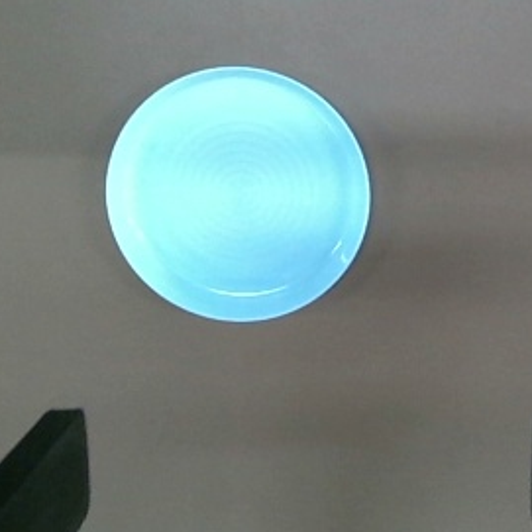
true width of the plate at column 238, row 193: 188 mm
